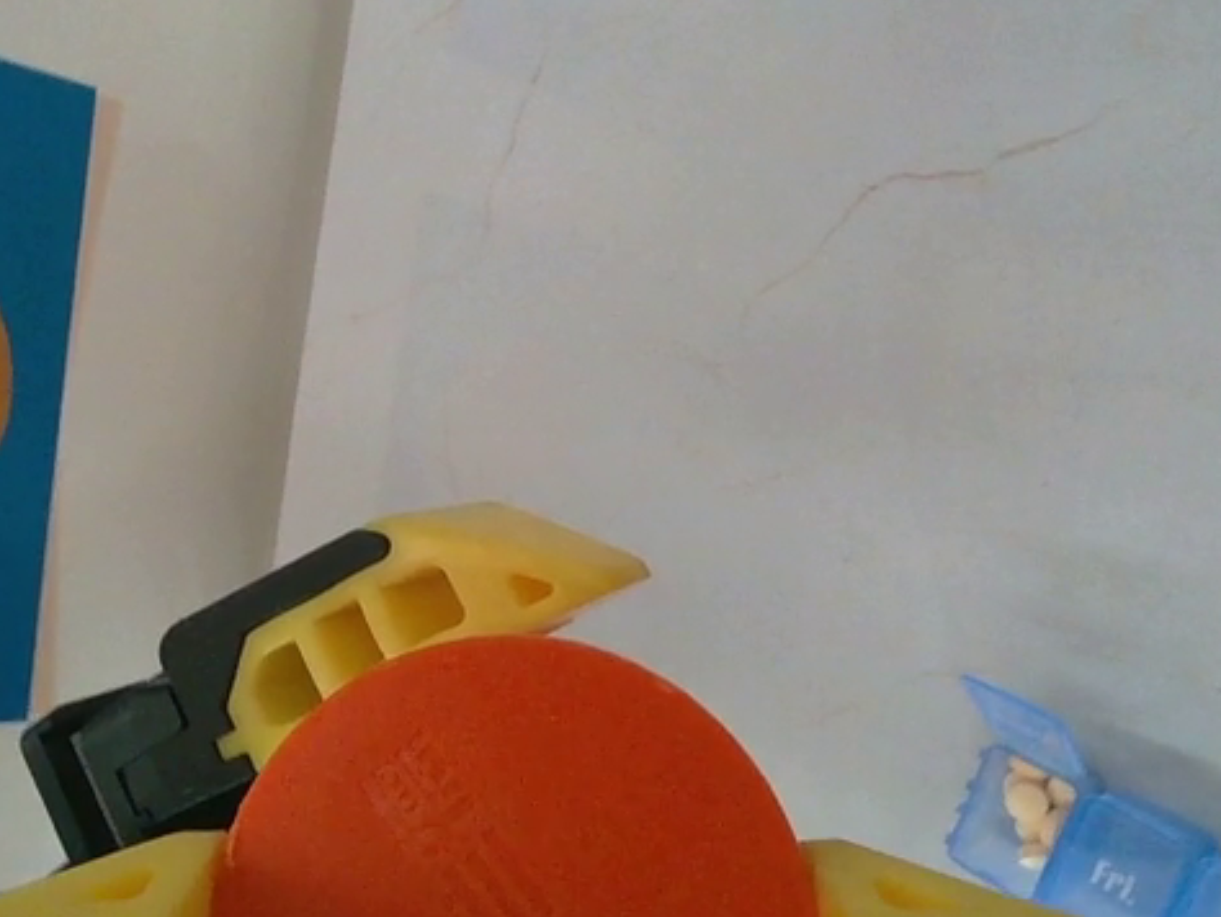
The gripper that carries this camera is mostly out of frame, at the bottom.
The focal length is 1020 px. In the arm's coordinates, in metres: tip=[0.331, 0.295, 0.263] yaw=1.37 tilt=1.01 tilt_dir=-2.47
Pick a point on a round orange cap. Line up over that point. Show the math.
Round orange cap: at (516, 902)
Where the gripper would land: (517, 889)
Gap right in the picture ~ 0.013 m
Gap up in the picture ~ 0.004 m
Picture right, in the arm's axes = (cos(yaw), sin(yaw)) = (cos(1.37), sin(1.37)) = (0.199, 0.980)
Picture up, in the arm's axes = (-sin(yaw), cos(yaw)) = (-0.980, 0.199)
Move = gap right * picture right + gap up * picture up = 0.013 * (0.199, 0.980) + 0.004 * (-0.980, 0.199) = (-0.001, 0.014) m
Goal = tip + move = (0.331, 0.295) + (-0.001, 0.014) = (0.330, 0.309) m
Distance to move = sqrt((-0.001)**2 + 0.014**2) = 0.014 m
Lined up already (within 0.02 m)? 0.014 < 0.02, so yes
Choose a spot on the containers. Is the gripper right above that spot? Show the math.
Containers: at (1126, 853)
Where the gripper would land: (517, 889)
Gap right in the picture ~ -0.029 m (measured in the arm's xy plane; from this camera angle, the point appears right of the landing spot)
Gap up in the picture ~ -0.030 m (measured in the arm's xy plane; from this camera angle, the point appears above the landing spot)
Picture right, in the arm's axes = (cos(yaw), sin(yaw)) = (cos(1.37), sin(1.37)) = (0.199, 0.980)
Picture up, in the arm's axes = (-sin(yaw), cos(yaw)) = (-0.980, 0.199)
Move = gap right * picture right + gap up * picture up = -0.029 * (0.199, 0.980) + (-0.030) * (-0.980, 0.199) = (0.024, -0.034) m
Goal = tip + move = (0.331, 0.295) + (0.024, -0.034) = (0.355, 0.261) m
Distance to move = sqrt(0.024**2 + (-0.034)**2) = 0.042 m
Lined up (within 0.02 m)? 0.042 >= 0.02, so no
